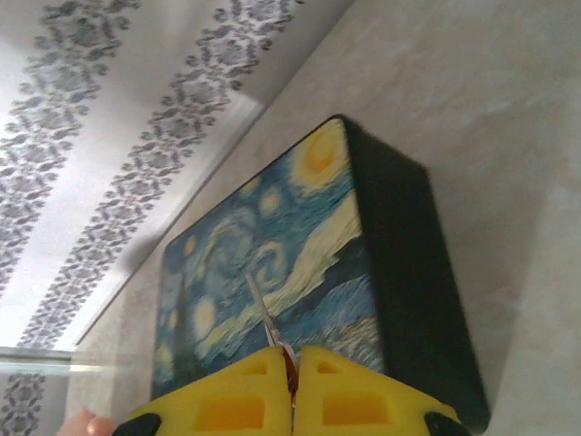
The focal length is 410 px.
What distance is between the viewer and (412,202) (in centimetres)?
24.6

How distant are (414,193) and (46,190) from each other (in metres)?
0.50

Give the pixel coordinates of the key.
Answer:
(263, 314)

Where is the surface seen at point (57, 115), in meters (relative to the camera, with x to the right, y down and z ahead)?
(-0.268, -0.117, 0.458)

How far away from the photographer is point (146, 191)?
57.3 cm

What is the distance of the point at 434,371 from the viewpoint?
0.19m

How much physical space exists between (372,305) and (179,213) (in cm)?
47.2

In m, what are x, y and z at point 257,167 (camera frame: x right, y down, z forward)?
(-0.038, -0.058, 0.465)

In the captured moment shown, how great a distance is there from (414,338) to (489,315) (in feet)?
0.21

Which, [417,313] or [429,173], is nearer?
[417,313]

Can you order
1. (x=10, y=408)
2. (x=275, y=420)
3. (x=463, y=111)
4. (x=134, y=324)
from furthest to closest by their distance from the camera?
(x=10, y=408) → (x=134, y=324) → (x=463, y=111) → (x=275, y=420)

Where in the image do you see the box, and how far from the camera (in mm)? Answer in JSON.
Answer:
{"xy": [296, 233], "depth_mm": 240}

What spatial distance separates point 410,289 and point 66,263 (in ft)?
2.07

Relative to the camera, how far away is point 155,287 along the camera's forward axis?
608mm

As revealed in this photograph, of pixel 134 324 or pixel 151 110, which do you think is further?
pixel 134 324

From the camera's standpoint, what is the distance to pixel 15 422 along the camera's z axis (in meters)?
0.80

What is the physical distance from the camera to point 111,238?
63.8 centimetres

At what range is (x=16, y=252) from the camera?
62.0 centimetres

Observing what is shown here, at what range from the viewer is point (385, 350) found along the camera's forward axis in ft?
0.57
